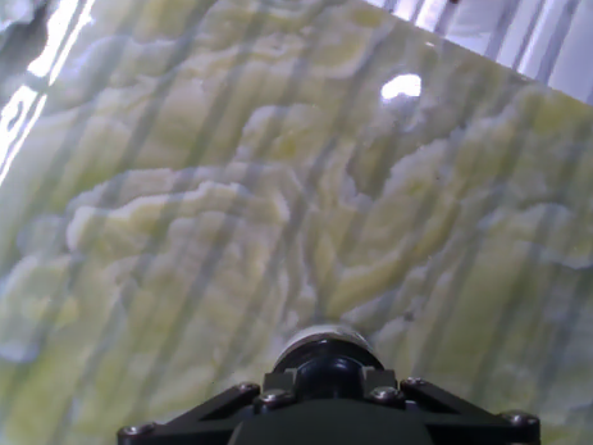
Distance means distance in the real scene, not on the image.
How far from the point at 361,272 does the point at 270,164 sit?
0.096 m

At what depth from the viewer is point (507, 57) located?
0.400m

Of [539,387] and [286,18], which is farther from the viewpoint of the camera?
[286,18]

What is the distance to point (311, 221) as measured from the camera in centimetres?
39.5

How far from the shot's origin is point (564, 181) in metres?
0.390

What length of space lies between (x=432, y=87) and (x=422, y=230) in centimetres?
10.0

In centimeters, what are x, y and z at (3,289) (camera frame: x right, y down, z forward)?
(-19.2, 4.4, 39.9)

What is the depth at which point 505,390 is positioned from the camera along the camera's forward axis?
382 millimetres

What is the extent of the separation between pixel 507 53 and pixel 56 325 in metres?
0.359

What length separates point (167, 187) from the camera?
1.311 ft

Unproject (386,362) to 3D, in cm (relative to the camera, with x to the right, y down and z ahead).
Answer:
(6.0, 9.4, 38.6)

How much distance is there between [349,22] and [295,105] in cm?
7.0

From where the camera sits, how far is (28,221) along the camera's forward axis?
1.317ft

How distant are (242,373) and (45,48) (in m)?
0.258

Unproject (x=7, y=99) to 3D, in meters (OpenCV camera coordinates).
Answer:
(-0.194, -0.083, 0.408)

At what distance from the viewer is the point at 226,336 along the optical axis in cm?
39.1

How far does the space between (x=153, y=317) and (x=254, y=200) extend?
0.335 ft

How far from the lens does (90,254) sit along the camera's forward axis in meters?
0.398

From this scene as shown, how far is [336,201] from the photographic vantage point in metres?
0.395
